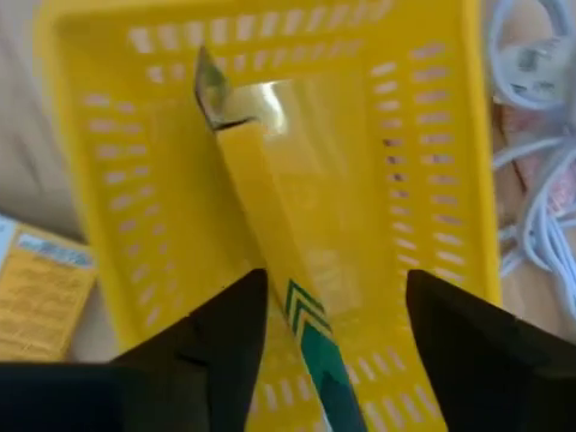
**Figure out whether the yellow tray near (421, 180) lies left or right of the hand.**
right

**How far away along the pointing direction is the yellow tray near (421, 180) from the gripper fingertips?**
approximately 0.041 metres

